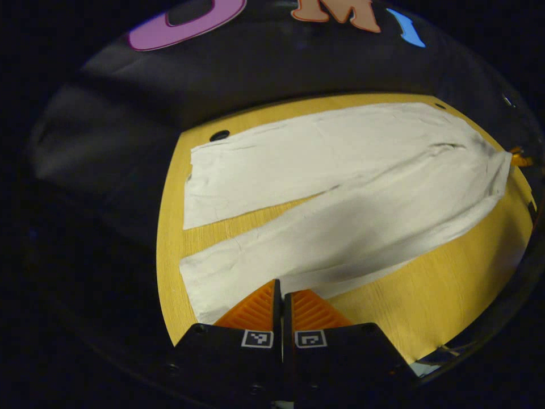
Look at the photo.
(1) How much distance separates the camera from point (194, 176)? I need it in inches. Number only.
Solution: 12.5
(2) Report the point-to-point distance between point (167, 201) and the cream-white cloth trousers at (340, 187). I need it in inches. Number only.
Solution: 11.8
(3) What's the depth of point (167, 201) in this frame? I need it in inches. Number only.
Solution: 11.9
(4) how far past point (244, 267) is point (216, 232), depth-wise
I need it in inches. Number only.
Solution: 1.6
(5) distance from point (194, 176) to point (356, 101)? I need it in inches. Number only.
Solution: 17.7
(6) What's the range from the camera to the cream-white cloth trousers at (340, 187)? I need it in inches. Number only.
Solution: 9.4
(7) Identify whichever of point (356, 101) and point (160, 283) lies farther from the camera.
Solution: point (356, 101)
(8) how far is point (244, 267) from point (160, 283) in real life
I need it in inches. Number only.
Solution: 5.9
